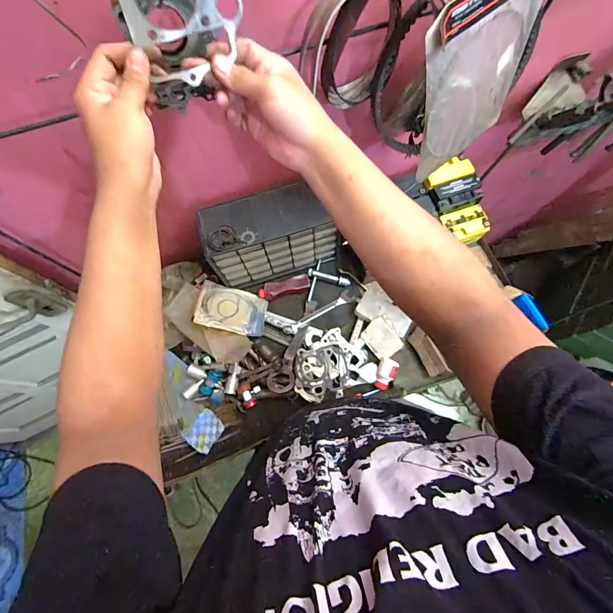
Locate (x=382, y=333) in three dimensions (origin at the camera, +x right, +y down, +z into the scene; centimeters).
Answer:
(17.5, 6.0, 80.3)

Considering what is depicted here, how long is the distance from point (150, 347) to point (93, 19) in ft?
1.30

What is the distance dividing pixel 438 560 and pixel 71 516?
0.28m

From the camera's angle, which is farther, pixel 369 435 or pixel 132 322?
pixel 369 435

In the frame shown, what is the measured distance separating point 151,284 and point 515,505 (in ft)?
1.14

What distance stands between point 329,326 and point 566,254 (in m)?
1.15

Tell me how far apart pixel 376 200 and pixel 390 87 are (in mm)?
412

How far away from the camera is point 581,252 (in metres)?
1.32

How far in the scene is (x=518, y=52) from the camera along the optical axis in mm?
491

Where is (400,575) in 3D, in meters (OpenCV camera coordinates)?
(0.055, 0.157, 0.213)

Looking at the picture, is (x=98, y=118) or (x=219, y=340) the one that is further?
(x=219, y=340)

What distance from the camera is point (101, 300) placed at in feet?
0.98

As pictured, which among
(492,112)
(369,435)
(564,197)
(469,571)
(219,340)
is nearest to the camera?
(469,571)

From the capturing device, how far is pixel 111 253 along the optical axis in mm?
296

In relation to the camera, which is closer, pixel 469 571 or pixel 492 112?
pixel 469 571

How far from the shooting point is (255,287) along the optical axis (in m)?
0.86

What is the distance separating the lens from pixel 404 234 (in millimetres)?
340

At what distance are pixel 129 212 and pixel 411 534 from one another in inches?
13.29

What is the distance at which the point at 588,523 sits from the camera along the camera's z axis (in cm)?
21.4

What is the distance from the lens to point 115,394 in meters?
0.31

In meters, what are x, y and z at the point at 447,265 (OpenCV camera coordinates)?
(0.141, -0.042, 0.343)

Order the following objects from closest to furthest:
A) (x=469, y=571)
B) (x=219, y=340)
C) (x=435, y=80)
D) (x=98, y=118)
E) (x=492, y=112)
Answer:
(x=469, y=571) → (x=98, y=118) → (x=435, y=80) → (x=492, y=112) → (x=219, y=340)

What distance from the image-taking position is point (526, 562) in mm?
210
